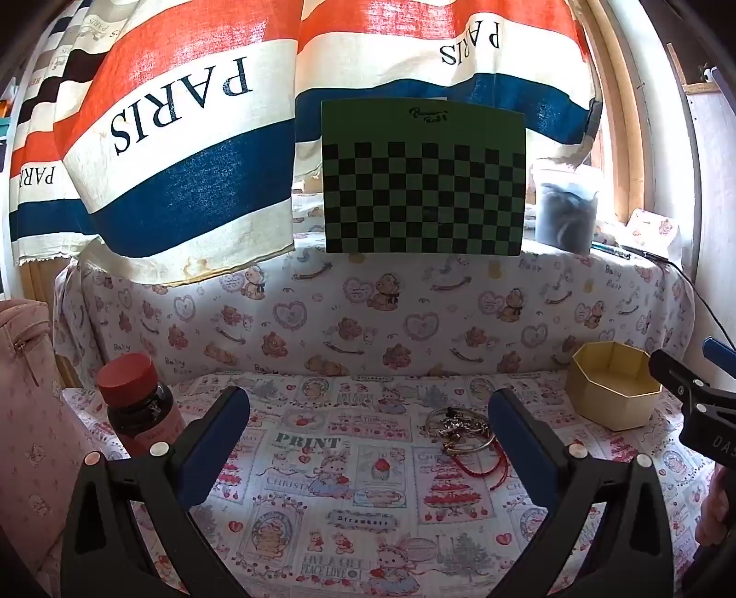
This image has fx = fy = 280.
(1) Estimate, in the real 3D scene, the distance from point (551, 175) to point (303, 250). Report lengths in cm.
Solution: Approximately 28.1 cm.
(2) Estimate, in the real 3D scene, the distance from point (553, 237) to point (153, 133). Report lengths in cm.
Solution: Approximately 39.8 cm.
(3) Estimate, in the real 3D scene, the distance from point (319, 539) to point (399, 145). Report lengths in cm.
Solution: Approximately 28.1 cm.
